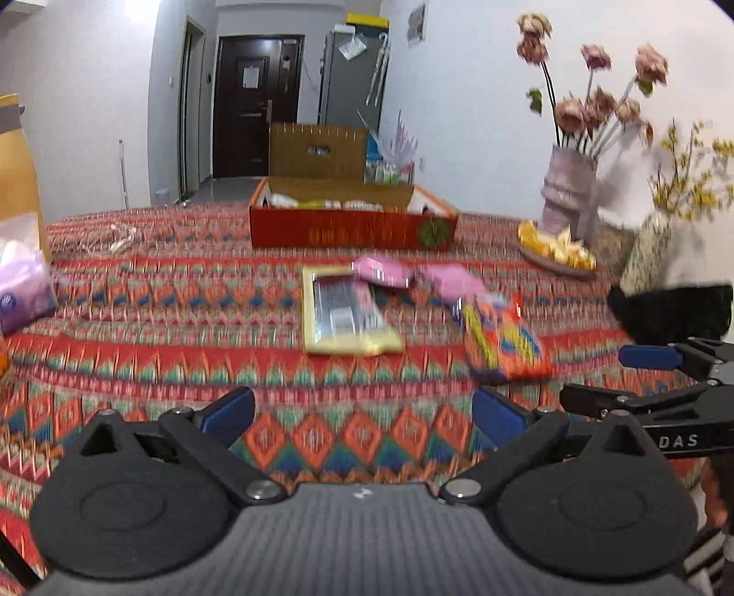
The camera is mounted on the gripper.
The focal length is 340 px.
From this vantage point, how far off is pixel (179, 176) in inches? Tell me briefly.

The depth of pixel (179, 176) is 119.4 inches.

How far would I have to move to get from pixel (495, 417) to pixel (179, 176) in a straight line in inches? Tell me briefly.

The vector from pixel (495, 417) to pixel (179, 176) has a length of 149.6 inches.

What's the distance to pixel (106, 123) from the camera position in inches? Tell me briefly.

The depth of pixel (106, 123) is 72.4 inches.

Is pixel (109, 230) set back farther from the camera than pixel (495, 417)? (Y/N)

Y.

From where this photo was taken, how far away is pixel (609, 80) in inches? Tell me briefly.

Pixel (609, 80) is at a depth of 21.8 inches.

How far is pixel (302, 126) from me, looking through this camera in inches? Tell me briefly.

Along the camera's viewing axis, pixel (302, 126) is 46.3 inches out.

